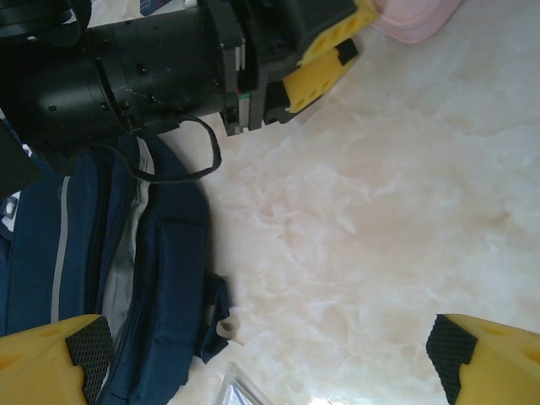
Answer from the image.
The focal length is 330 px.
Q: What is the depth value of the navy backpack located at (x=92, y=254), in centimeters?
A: 29.8
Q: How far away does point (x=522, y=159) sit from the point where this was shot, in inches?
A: 6.7
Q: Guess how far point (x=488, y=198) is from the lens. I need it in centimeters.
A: 17.9
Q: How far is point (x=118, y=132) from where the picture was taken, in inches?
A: 6.9
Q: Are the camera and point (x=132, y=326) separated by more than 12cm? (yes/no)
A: Yes
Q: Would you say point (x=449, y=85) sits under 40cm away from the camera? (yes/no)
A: Yes
